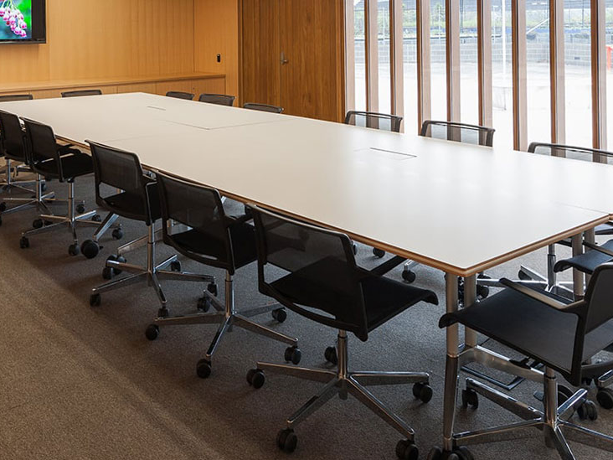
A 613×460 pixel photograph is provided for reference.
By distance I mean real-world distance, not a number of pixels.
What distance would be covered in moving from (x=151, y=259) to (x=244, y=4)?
6.57 metres

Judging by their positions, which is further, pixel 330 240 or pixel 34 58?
pixel 34 58

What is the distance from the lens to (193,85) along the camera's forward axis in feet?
33.7

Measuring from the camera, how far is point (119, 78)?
988 cm

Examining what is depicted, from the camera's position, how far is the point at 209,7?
10.5 metres

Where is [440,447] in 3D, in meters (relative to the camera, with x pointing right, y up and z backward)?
(0.41, -0.68, -2.61)

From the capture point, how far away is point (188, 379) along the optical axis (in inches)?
125

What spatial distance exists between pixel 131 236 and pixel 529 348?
133 inches

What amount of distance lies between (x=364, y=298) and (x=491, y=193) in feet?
2.86

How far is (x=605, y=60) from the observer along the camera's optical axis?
6.79 meters

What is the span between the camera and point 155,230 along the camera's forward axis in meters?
5.22

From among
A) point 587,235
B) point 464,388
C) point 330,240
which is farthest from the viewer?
point 587,235

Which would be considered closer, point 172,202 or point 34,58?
point 172,202

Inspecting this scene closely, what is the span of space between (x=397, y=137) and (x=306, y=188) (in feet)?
5.35

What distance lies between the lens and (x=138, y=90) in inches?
380

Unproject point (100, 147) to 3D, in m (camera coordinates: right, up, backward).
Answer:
(-1.04, 0.42, -3.97)

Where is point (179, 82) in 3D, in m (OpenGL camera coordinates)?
(-1.61, 1.88, -10.10)

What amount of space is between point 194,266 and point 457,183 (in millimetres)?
1712

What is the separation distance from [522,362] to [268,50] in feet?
24.0

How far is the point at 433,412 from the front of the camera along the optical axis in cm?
303

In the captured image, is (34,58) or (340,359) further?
(34,58)

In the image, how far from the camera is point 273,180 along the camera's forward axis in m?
3.59

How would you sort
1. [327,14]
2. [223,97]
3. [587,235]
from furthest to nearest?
[327,14] > [223,97] > [587,235]
